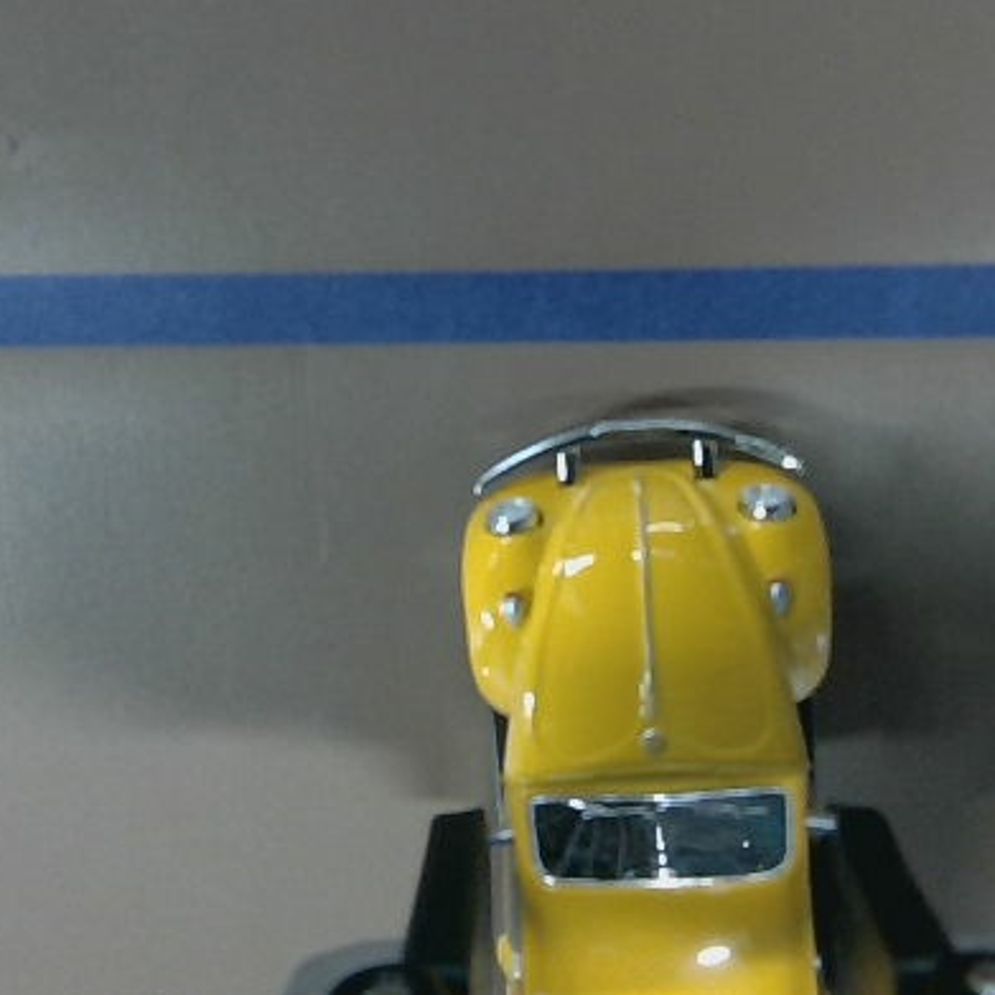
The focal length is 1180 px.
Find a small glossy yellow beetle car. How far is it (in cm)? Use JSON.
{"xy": [642, 662], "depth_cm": 13.9}
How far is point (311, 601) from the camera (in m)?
0.176
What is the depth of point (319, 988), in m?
0.186
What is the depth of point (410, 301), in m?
0.167
